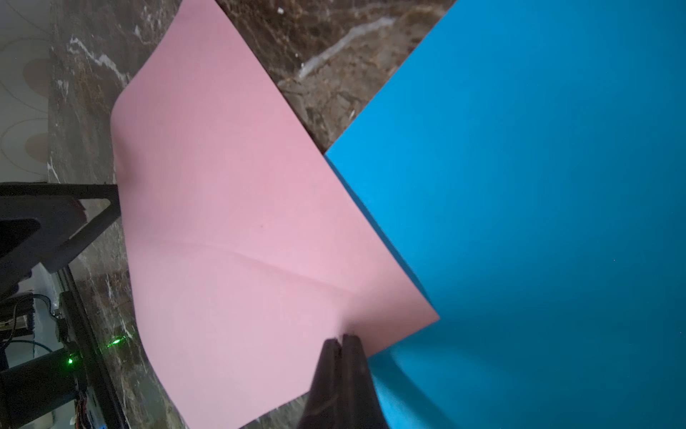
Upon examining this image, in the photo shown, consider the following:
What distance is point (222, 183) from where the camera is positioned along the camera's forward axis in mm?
122

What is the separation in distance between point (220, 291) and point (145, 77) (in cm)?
15.0

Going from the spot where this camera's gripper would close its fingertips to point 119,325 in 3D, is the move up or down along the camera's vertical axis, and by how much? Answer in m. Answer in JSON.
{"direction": "down", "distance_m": 0.058}

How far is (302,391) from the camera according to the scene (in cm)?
11.0

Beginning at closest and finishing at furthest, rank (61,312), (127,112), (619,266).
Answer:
(619,266) < (127,112) < (61,312)

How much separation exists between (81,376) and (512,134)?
0.47 metres

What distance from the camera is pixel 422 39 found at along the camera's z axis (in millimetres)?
74

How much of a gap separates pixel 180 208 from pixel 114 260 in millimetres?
168

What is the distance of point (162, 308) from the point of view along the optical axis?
17.5 cm

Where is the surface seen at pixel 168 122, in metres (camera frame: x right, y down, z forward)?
(-0.108, -0.053, 0.150)

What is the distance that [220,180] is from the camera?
12.2 centimetres

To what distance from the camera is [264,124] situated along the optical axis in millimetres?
108

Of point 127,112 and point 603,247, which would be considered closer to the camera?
point 603,247

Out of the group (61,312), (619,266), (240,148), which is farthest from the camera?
(61,312)

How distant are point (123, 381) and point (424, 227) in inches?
14.30

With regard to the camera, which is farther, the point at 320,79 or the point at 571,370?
the point at 320,79

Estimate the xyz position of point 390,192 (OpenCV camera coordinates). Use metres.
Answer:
(0.017, -0.007, 0.081)

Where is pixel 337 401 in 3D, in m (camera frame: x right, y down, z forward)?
(-0.001, 0.047, 0.065)

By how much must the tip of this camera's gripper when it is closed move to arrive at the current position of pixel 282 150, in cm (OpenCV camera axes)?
(-2.6, -7.6, 0.9)

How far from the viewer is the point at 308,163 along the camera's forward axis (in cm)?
9.8

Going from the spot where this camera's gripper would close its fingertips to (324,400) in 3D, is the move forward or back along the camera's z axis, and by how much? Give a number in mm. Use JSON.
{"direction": "back", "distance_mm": 31}

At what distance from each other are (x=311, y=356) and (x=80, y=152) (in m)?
0.34

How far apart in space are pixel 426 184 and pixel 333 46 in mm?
60

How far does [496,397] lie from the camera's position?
69mm

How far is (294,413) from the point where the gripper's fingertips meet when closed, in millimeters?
54

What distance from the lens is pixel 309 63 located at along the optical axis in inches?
3.80
